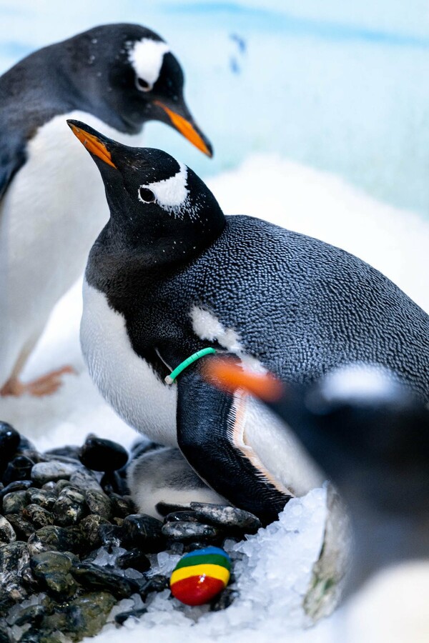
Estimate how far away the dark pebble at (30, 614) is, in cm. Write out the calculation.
Endpoints: (13, 624), (47, 609)
Actual size ≈ 3.0 cm
Apparent size = √((47 - 13)² + (624 - 609)²) = 37 px
Focal length ≈ 3560 px
Depth = focal length · actual size / apparent size = 3560 · 3.0 / 37 = 288.6 cm
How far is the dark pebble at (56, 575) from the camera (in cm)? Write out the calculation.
Endpoints: (54, 551), (54, 597)
Actual size ≈ 3.7 cm
Apparent size = 597 - 551 = 46 px
Depth = focal length · actual size / apparent size = 3560 · 3.7 / 46 = 286.3 cm
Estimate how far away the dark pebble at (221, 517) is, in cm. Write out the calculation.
Endpoints: (189, 507), (261, 526)
Actual size ≈ 6.1 cm
Apparent size = √((261 - 189)² + (526 - 507)²) = 74 px
Depth = focal length · actual size / apparent size = 3560 · 6.1 / 74 = 293.5 cm
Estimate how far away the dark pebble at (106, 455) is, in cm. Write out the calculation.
Endpoints: (80, 448), (126, 463)
Actual size ≈ 4.2 cm
Apparent size = √((126 - 80)² + (463 - 448)²) = 48 px
Depth = focal length · actual size / apparent size = 3560 · 4.2 / 48 = 311.5 cm
